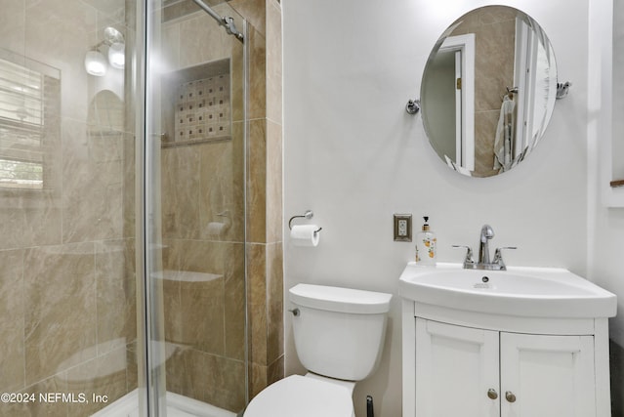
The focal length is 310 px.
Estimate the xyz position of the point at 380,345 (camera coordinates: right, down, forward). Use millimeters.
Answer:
(287, 573, 1291)

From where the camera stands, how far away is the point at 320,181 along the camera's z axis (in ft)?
5.10

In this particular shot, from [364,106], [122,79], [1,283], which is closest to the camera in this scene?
[1,283]

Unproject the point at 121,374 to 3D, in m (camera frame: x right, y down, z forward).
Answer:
(-0.71, 0.62, 1.15)

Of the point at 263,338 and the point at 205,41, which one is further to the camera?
the point at 263,338

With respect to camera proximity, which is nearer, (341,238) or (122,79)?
(122,79)

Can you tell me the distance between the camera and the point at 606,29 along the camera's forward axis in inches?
43.1

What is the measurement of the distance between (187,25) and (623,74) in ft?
5.01

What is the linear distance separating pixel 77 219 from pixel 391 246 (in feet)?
4.08

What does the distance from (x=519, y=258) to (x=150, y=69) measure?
1573mm

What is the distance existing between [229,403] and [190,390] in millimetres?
276

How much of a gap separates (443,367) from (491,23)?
1.34 metres

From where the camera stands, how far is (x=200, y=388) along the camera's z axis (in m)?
1.25

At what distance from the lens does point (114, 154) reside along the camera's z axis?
44.7 inches

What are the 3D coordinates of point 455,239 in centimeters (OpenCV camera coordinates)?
(62, 13, 132)

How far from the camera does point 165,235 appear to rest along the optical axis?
1117 millimetres

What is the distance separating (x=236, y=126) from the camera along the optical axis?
4.78 ft

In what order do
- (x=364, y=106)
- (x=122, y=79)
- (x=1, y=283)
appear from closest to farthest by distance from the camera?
(x=1, y=283) < (x=122, y=79) < (x=364, y=106)

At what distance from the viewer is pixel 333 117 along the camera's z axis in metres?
1.53

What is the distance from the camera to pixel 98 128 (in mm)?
1112

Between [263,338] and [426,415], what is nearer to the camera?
[426,415]

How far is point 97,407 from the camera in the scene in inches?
44.3

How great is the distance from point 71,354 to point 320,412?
34.8 inches
